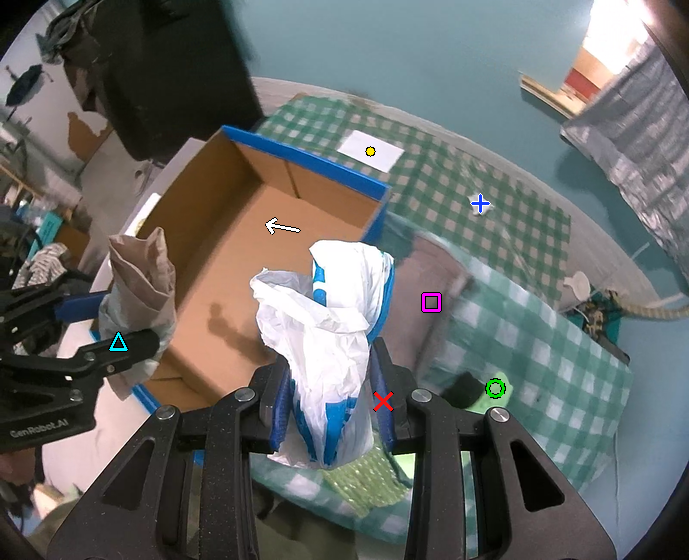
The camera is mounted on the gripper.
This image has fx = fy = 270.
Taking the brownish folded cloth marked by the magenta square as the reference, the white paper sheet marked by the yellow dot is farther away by 53 cm.
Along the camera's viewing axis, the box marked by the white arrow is 35 cm out.
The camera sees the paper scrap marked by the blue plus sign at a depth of 69 cm.
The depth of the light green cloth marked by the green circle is 25 cm.
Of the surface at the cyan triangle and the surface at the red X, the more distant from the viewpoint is the surface at the cyan triangle.
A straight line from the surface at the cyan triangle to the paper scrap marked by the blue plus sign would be 85 cm long.
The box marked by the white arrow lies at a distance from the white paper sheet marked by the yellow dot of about 59 cm.
